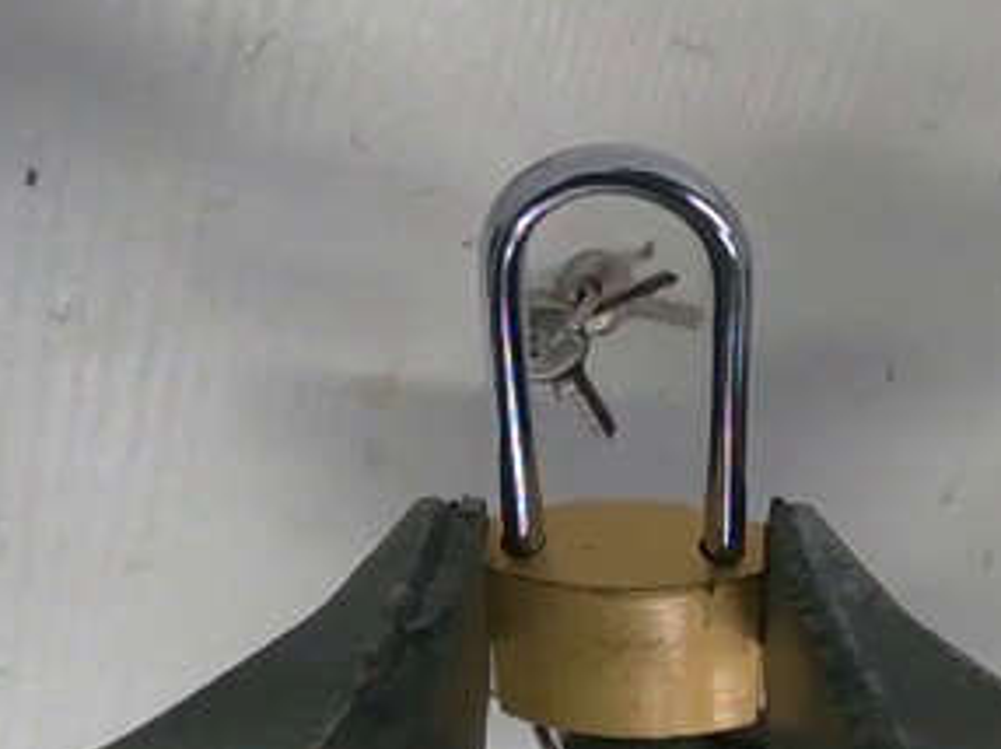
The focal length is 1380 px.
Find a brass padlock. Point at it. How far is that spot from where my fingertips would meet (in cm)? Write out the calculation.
Where the fingertips would meet: pixel (632, 534), depth ≈ 14.9 cm
Brass padlock: pixel (624, 607), depth ≈ 12.1 cm
Forward = object depth − fingertip depth = 12.1 − 14.9 = -2.8 cm
Right of the fingertips ≈ -0.1 cm
Down from the fingertips ≈ 0.3 cm
Distance = √(forward² + right² + down²) = √((-2.8)² + (-0.1)² + 0.3²) = 2.8 cm
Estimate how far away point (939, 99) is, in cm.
26.6
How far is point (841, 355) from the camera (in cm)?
28.0
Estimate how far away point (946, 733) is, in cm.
8.4
